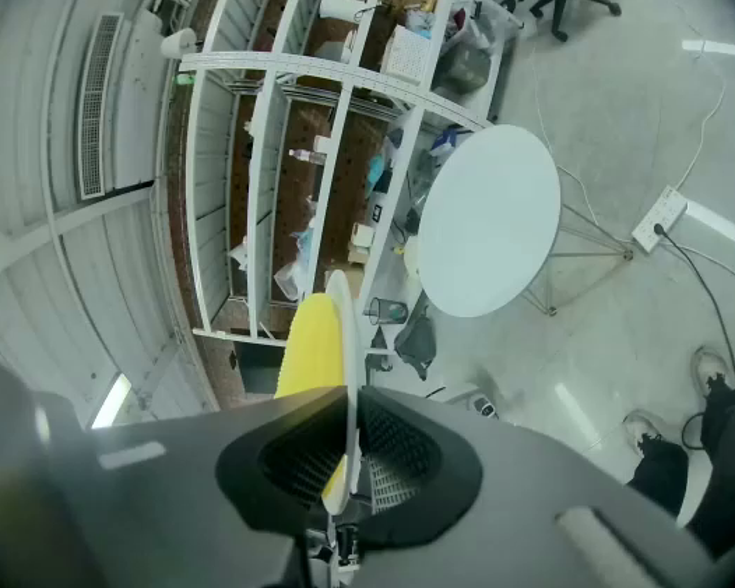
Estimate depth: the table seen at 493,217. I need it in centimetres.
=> 42.3
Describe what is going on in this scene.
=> A gripper is holding a yellow and white object in a room with a pale floor and corrugated walls. Nearby are a white shelving unit filled with assorted items and a round white table. A power strip lies on the floor, and someone's shoes and dark trousers are visible at the edge.
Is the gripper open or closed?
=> Closed on a yellow and white object.
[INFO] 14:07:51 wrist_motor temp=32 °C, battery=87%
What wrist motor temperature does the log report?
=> The log reports a wrist motor temperature of 32 °C.
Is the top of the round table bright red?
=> No, the round tabletop is white.
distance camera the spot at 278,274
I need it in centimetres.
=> 149.6
